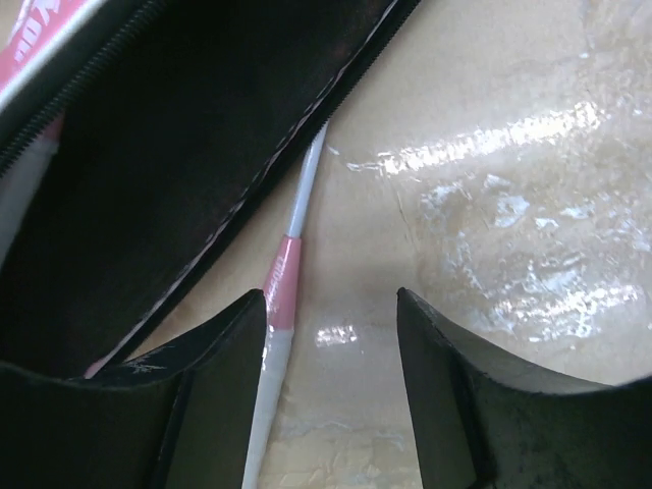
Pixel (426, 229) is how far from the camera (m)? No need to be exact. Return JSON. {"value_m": 0.19}
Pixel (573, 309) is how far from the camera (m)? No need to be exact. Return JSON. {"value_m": 0.18}
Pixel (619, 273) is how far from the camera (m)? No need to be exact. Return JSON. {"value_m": 0.17}
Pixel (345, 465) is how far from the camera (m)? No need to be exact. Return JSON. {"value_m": 0.22}
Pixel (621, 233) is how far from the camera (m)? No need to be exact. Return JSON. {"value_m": 0.17}
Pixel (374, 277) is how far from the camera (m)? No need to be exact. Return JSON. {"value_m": 0.20}
